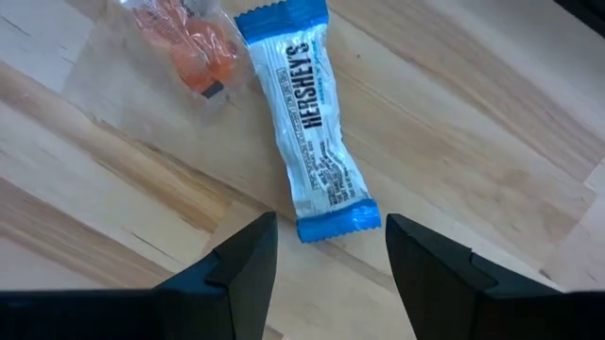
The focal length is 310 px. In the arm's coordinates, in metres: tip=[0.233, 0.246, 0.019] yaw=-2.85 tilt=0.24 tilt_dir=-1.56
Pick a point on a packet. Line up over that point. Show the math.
Packet: at (282, 27)
Spot straight below the gripper: (329, 219)
Offset right in the image ≈ -0.018 m
Offset up in the image ≈ 0.070 m
Image right, in the arm's axes = (cos(yaw), sin(yaw)) = (cos(-2.85), sin(-2.85)) = (-0.958, -0.287)
Image up, in the arm's axes = (-sin(yaw), cos(yaw)) = (0.287, -0.958)
Move = offset right × image right + offset up × image up = -0.018 × (-0.958, -0.287) + 0.070 × (0.287, -0.958) = (0.037, -0.062) m
Target = tip + move = (0.233, 0.246) + (0.037, -0.062) = (0.270, 0.184) m
Distance to move = √(0.037² + (-0.062)²) = 0.072 m
Lined up before the move (within 0.02 m)? 0.072 ≥ 0.02, so no
